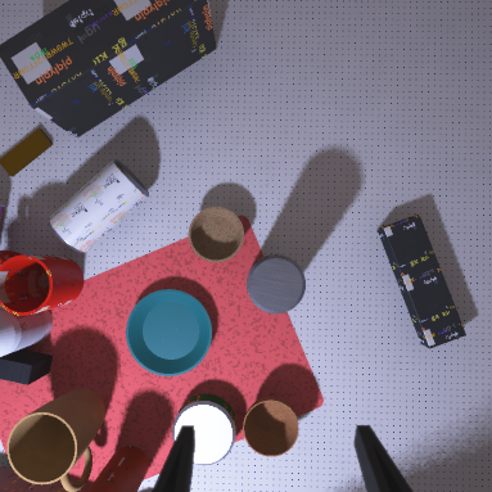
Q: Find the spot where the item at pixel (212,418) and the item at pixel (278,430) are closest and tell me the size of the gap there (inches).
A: About 0.5 inches
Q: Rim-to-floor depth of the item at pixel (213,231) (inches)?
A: About 1.0 inches
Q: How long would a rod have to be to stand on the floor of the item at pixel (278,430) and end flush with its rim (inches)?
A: About 1.8 inches
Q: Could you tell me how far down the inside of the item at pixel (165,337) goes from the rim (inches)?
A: About 0.5 inches
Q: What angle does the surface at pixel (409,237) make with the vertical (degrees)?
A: About 90 deg
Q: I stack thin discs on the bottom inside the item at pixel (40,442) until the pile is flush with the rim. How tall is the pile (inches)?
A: About 3.9 inches
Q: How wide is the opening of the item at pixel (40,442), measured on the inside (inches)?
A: About 3.0 inches
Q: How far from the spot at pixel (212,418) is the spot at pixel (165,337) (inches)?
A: About 5.0 inches
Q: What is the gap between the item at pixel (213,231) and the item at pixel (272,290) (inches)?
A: About 1.0 inches
